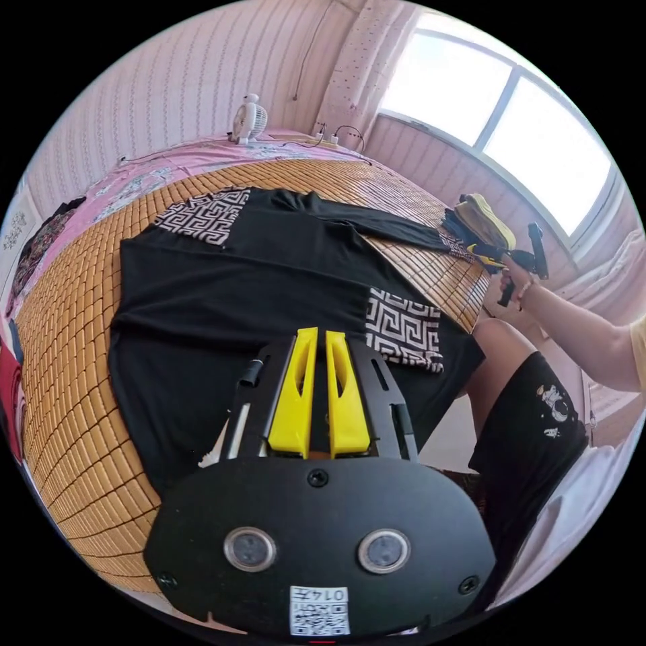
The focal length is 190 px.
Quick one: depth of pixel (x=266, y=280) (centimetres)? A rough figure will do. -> About 30 cm.
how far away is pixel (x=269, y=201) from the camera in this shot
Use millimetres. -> About 412 mm.
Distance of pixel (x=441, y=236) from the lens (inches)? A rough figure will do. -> About 22 in.
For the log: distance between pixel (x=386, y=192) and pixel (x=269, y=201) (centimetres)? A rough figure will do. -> About 56 cm.
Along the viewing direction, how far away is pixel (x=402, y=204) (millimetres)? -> About 643 mm.
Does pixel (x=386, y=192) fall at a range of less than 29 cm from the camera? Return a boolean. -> False
